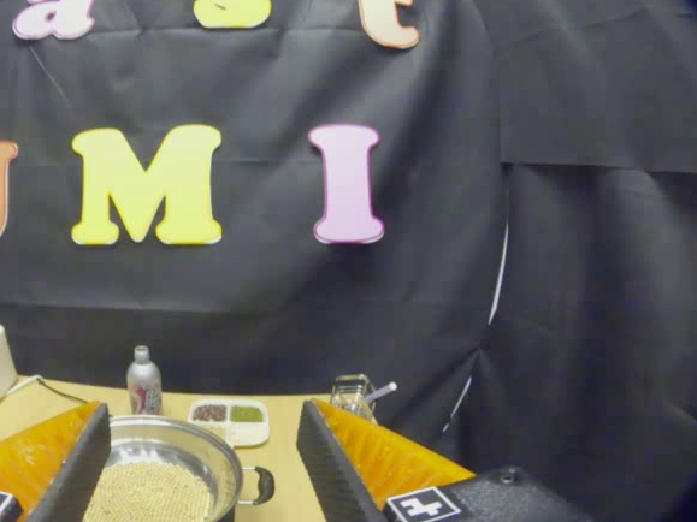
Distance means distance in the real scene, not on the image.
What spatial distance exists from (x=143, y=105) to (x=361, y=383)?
0.85 metres

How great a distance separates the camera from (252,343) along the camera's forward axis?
2.895ft

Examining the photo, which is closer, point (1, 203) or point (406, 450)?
point (406, 450)

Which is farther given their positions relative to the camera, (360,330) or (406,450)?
(360,330)

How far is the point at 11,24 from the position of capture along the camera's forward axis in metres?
0.55

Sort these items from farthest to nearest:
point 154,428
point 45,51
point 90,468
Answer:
point 45,51 > point 154,428 > point 90,468

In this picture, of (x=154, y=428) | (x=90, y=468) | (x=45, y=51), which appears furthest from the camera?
(x=45, y=51)

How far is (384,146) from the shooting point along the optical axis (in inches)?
34.12

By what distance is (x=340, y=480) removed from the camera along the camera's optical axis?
100mm

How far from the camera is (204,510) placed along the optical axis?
382mm

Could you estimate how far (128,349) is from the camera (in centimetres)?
80.6

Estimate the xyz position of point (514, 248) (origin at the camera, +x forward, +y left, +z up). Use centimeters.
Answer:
(91.8, -43.0, 3.4)

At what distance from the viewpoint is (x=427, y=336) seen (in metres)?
0.98

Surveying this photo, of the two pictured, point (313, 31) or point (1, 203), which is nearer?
point (1, 203)

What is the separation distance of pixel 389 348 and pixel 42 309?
0.88 m

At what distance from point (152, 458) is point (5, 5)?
4.366 ft

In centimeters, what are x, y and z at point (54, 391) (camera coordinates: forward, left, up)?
(62.9, 61.8, -34.4)

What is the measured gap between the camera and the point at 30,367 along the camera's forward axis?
0.72 m

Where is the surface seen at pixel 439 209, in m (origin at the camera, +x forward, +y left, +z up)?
(0.924, -0.229, 0.135)

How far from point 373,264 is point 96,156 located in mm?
710

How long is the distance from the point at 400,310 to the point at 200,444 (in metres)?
0.60

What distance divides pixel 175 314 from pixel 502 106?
102.2 cm

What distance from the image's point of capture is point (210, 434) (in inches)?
18.45
